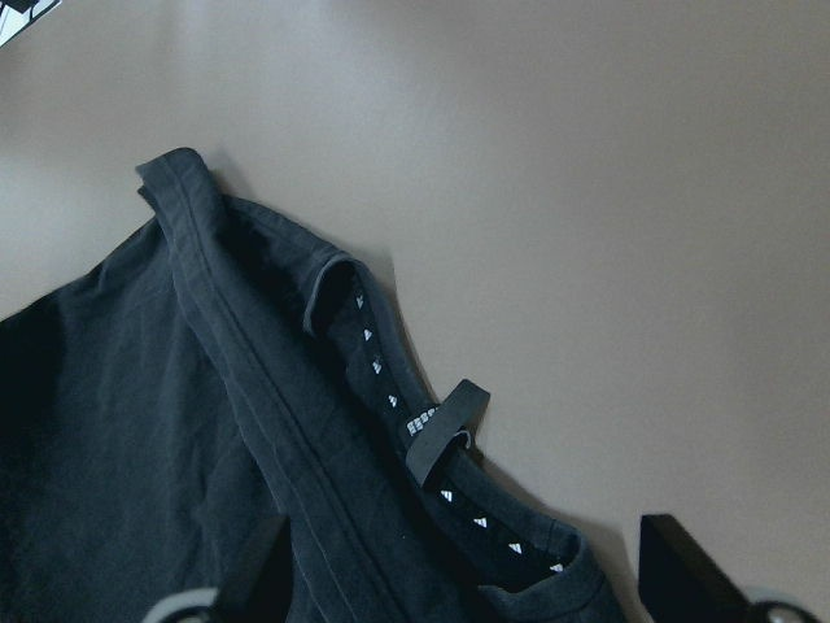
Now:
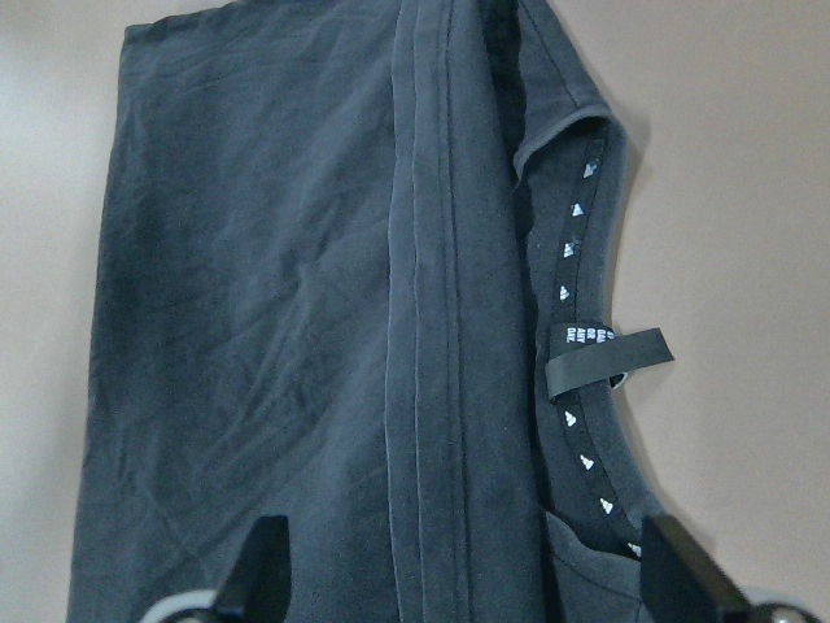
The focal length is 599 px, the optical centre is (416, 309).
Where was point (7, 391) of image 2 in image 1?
out of view
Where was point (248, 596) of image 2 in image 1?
on the gripper
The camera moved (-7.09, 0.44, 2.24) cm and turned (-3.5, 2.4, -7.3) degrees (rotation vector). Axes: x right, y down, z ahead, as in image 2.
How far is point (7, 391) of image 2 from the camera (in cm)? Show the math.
Same point in image 1: out of view, so can't triangulate
Depth by eye ≈ 47.9 cm
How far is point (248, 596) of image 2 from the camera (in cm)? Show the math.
Same point in image 1: it moves with the camera, so can't triangulate
Depth by eye ≈ 10.9 cm
